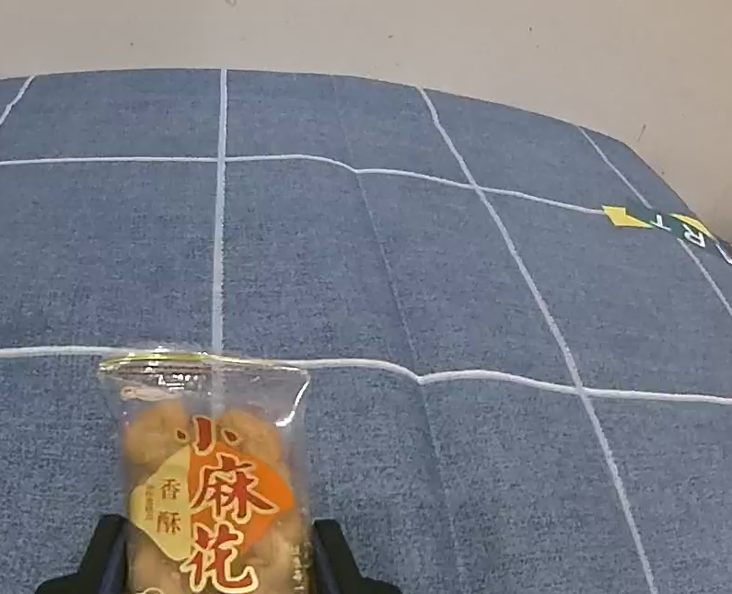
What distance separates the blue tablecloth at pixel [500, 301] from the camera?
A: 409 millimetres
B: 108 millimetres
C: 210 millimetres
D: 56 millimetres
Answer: C
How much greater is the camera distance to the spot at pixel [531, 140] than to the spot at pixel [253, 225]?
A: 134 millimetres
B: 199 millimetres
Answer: A
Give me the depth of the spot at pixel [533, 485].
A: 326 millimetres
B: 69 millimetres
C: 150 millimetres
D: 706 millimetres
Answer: C
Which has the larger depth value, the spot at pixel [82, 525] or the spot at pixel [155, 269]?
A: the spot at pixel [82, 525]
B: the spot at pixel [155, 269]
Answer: B
